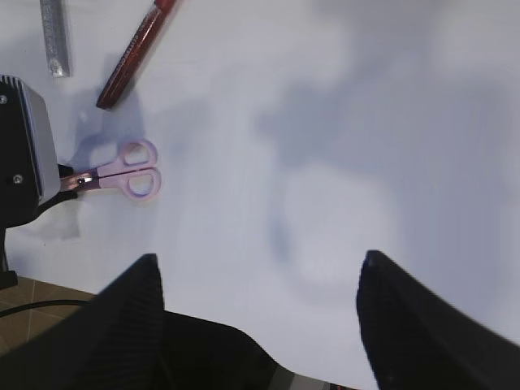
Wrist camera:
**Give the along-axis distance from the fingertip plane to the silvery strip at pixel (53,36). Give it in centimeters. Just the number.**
27.8

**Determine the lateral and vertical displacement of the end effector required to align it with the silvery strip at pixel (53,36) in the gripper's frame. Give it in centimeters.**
17.4 left / 4.2 up

